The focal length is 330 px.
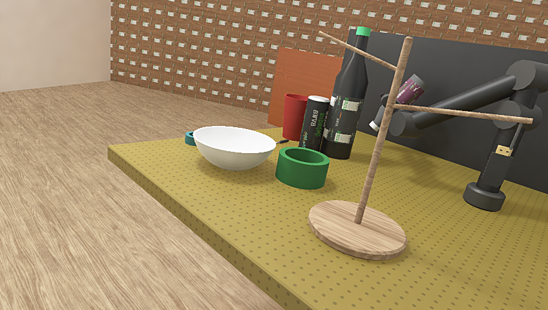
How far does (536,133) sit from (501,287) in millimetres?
576

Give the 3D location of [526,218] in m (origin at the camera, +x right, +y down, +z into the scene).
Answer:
(0.488, 0.123, 0.634)

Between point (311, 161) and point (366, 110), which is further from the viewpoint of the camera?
point (366, 110)

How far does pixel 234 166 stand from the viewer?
0.588 m

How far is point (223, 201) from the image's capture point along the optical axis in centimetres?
49.9

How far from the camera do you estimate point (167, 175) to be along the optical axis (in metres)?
0.552

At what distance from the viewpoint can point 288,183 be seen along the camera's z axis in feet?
1.953

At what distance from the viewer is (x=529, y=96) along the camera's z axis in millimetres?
577

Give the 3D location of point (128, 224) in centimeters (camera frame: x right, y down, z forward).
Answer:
(-64.7, 31.0, 146.5)

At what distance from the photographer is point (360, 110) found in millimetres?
765

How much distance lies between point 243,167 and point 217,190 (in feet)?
0.274

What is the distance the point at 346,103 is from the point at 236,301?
79.9 centimetres

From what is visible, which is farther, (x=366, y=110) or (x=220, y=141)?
(x=366, y=110)

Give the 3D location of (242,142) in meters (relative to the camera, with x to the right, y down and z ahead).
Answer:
(-0.068, -0.027, 0.703)

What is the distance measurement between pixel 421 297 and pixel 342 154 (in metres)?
0.450

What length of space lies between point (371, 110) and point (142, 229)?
1079 mm

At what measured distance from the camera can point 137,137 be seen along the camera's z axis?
253.9 centimetres

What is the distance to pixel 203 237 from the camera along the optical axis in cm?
44.6

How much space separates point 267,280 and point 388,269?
0.154 m

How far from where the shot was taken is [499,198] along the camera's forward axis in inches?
24.57

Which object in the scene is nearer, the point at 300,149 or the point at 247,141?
the point at 300,149
